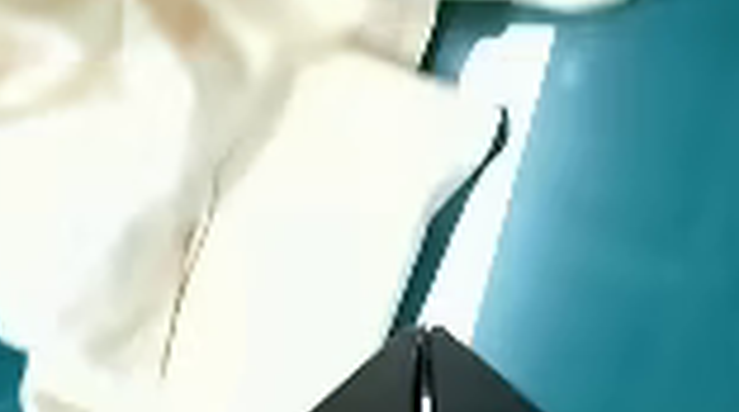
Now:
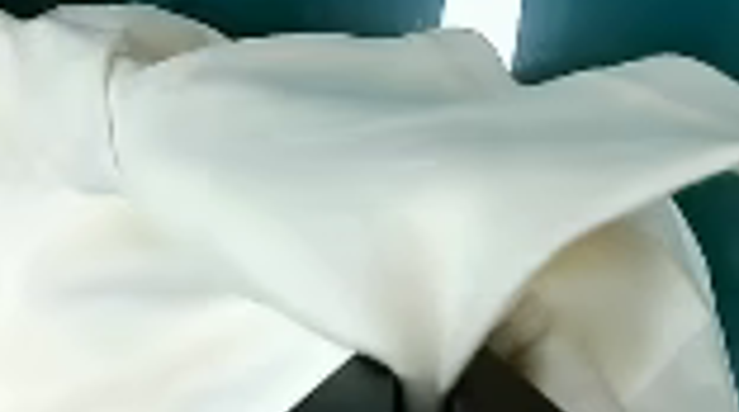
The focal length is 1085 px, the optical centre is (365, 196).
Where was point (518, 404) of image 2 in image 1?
on the gripper
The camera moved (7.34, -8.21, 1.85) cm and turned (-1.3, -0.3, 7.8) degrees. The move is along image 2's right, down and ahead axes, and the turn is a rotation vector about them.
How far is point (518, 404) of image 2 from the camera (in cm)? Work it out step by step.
Same point in image 1: it moves with the camera, so can't triangulate
Estimated depth ≈ 13.8 cm
